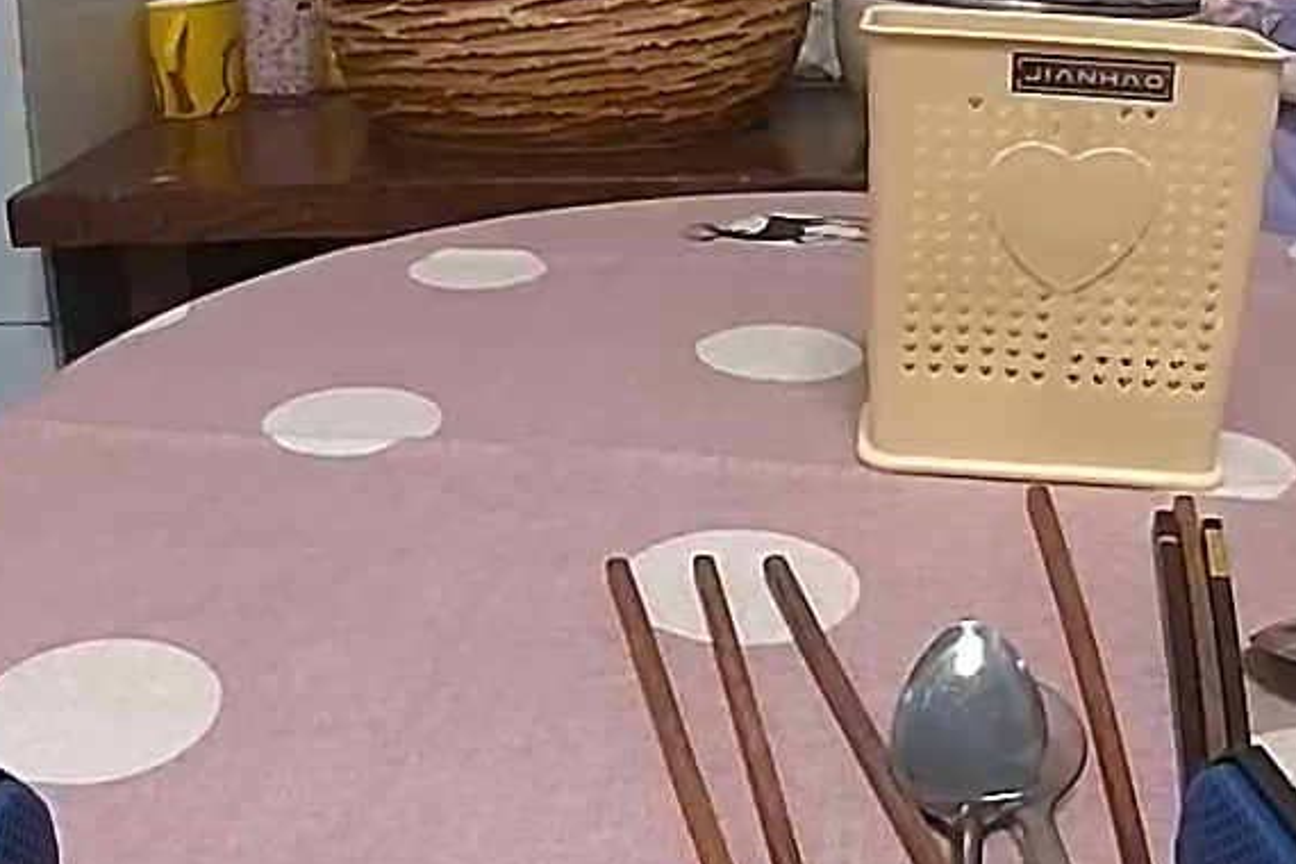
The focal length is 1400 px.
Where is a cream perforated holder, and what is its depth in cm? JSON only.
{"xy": [1072, 178], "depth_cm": 43.1}
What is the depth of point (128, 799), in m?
0.312
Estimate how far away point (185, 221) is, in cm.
92.4
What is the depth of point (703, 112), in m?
0.990
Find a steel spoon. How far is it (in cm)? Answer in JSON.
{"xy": [969, 730], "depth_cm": 30.2}
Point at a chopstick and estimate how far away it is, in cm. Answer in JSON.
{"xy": [730, 649], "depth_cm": 37.0}
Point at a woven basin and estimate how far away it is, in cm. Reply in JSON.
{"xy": [553, 32], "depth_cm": 91.5}
